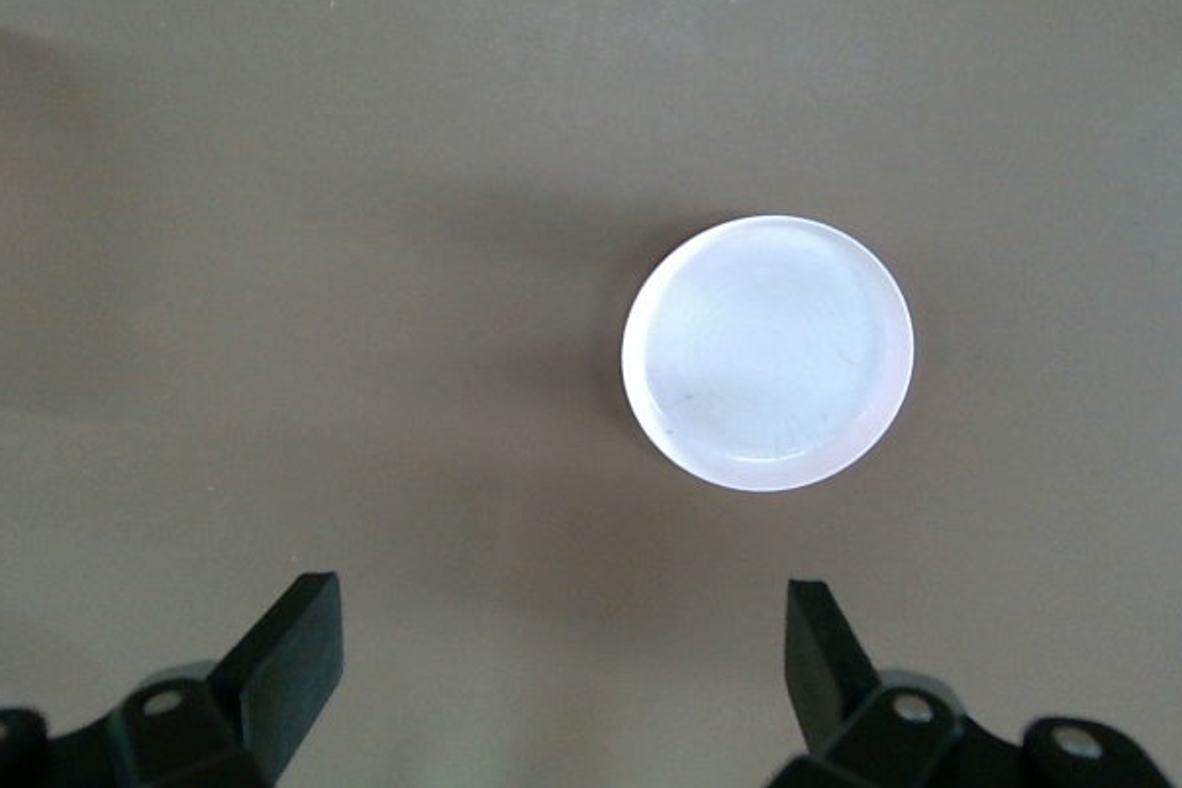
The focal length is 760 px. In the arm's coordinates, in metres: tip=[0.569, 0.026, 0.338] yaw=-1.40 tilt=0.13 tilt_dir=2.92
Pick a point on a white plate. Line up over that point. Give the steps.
White plate: at (765, 357)
Going straight down, the gripper lands at: (625, 287)
Offset right in the picture ~ 0.091 m
Offset up in the picture ~ -0.046 m
Picture right, in the arm's axes = (cos(yaw), sin(yaw)) = (cos(-1.40), sin(-1.40)) = (0.170, -0.985)
Picture up, in the arm's axes = (-sin(yaw), cos(yaw)) = (0.985, 0.170)
Move = offset right * picture right + offset up * picture up = 0.091 * (0.170, -0.985) + (-0.046) * (0.985, 0.170) = (-0.030, -0.097) m
Goal = tip + move = (0.569, 0.026) + (-0.030, -0.097) = (0.539, -0.071) m
Length of the move = sqrt((-0.030)**2 + (-0.097)**2) = 0.102 m
Lined up already (within 0.02 m)? 0.102 >= 0.02, so no
